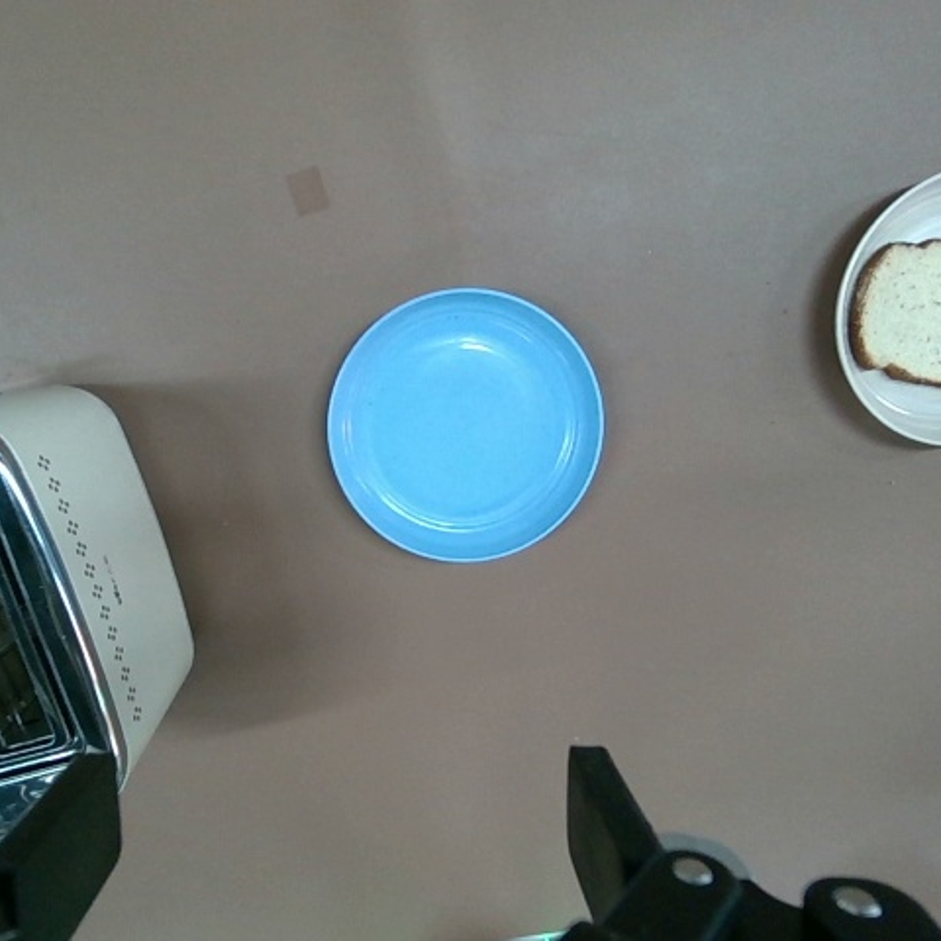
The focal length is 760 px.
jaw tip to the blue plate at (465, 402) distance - 16 in
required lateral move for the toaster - left
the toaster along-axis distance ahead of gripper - 9 in
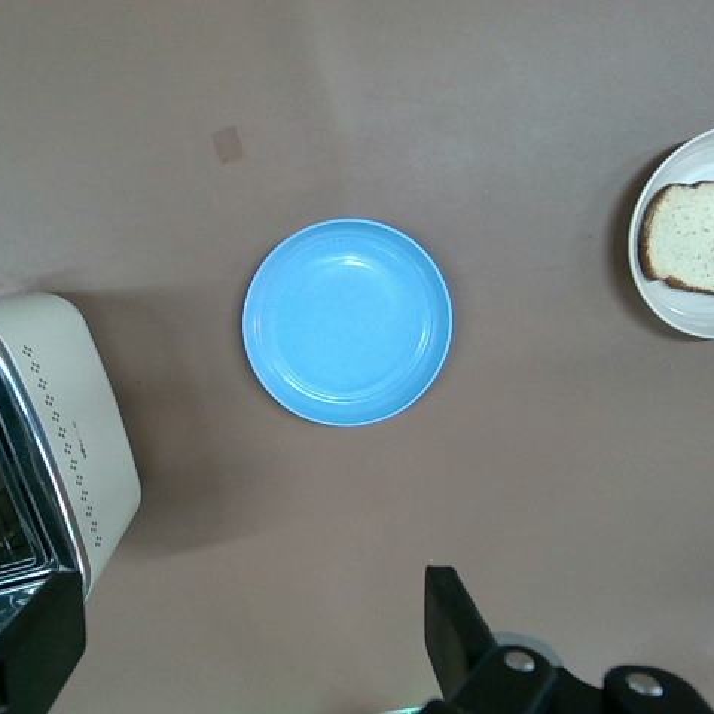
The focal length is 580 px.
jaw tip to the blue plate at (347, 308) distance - 16 in
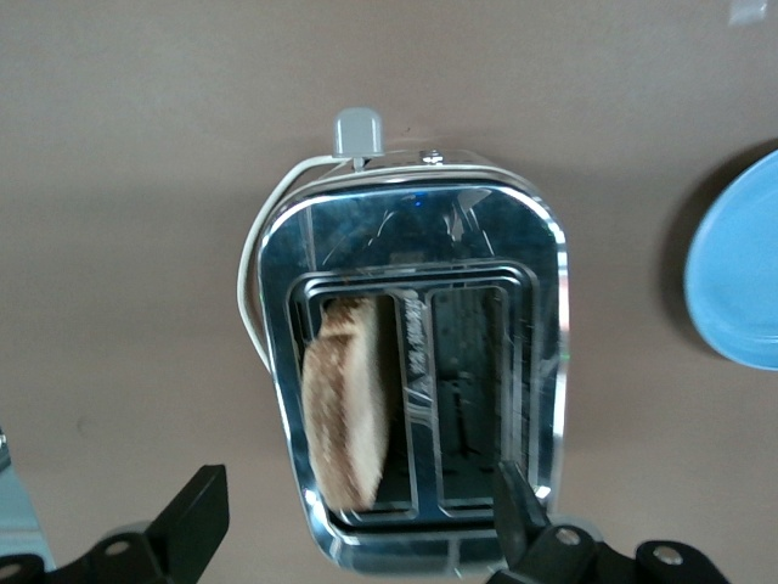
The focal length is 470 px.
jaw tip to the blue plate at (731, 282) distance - 15 in
